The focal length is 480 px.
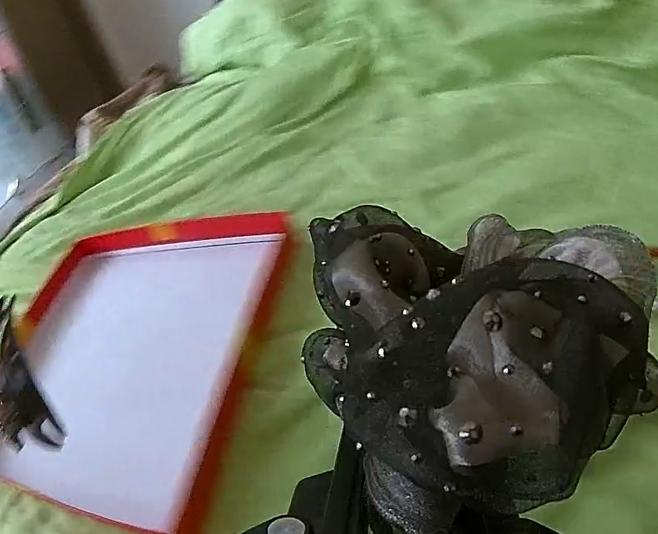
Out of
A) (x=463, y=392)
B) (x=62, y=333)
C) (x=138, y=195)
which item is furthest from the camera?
(x=138, y=195)

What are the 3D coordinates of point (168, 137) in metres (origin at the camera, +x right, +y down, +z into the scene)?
(-0.230, -0.185, 0.641)

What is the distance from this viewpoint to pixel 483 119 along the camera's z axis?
445mm

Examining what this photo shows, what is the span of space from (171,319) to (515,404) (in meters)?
0.344

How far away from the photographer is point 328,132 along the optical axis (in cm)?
54.2

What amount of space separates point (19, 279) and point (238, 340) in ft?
1.265

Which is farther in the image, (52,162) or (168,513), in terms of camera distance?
(52,162)

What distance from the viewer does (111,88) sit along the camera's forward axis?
3.945 feet

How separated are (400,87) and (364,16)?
0.364ft

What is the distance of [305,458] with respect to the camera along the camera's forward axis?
256 millimetres

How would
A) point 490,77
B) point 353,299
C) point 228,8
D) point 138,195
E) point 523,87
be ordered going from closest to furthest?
point 353,299
point 523,87
point 490,77
point 138,195
point 228,8

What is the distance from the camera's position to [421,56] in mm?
530

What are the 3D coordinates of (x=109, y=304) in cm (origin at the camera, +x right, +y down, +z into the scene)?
(-20.7, 3.1, 41.8)

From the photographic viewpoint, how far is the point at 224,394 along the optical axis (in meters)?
0.284

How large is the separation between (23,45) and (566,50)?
3.963ft

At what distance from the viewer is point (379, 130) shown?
0.508 metres

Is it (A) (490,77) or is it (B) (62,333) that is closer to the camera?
(B) (62,333)

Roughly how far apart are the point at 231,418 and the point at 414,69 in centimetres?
44.8

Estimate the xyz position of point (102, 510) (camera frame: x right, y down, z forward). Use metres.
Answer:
(-0.155, 0.153, 0.262)

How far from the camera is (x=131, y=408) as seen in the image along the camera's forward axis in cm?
31.6

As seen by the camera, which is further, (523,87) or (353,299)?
(523,87)

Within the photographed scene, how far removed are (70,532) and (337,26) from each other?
24.89 inches

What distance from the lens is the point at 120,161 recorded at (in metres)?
0.669
